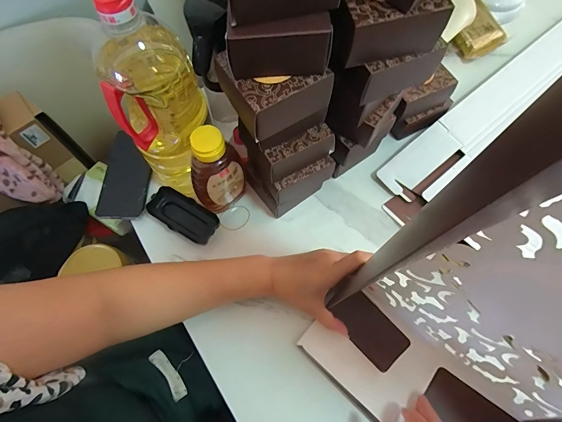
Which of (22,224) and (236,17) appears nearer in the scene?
(236,17)

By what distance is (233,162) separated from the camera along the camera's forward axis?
0.424 metres

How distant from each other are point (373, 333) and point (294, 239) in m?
0.165

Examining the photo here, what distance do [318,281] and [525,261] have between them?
21.0 centimetres

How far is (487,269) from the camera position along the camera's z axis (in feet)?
0.893

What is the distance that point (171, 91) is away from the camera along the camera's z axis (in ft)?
1.263

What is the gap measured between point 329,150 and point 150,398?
1.258ft

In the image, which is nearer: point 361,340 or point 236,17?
point 236,17

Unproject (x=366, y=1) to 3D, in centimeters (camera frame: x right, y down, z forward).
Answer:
(7.2, -17.9, 29.1)

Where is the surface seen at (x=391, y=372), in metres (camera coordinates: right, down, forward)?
(0.135, 0.199, 0.422)

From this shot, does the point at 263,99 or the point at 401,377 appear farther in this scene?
the point at 401,377

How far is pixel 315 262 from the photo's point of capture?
0.411 metres

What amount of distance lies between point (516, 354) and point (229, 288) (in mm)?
300

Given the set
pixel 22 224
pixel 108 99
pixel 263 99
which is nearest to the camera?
pixel 263 99

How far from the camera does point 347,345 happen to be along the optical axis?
43.2cm

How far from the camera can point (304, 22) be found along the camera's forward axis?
0.283 metres

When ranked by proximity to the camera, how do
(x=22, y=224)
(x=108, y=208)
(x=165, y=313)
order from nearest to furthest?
1. (x=165, y=313)
2. (x=108, y=208)
3. (x=22, y=224)

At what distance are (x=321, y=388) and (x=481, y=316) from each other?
0.207 meters

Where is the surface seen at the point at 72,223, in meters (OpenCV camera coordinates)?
(-0.390, 0.023, 0.591)

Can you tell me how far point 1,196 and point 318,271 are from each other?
548mm

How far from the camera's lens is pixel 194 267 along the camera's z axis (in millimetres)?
391

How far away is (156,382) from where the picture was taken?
0.411m

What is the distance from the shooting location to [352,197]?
1.680 feet
